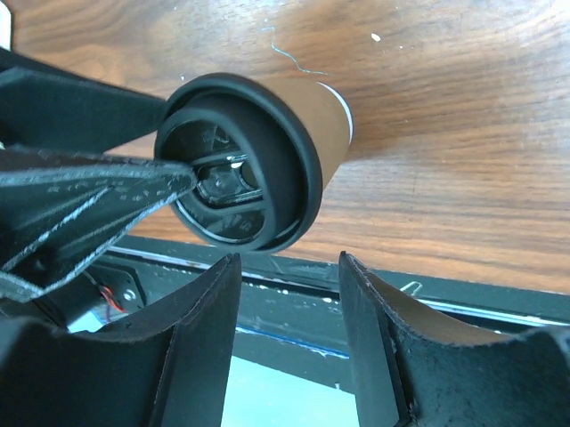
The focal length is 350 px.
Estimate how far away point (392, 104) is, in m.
0.21
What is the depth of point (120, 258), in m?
0.43
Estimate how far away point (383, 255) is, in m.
0.27
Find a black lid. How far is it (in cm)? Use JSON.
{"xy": [254, 200], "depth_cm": 15.4}
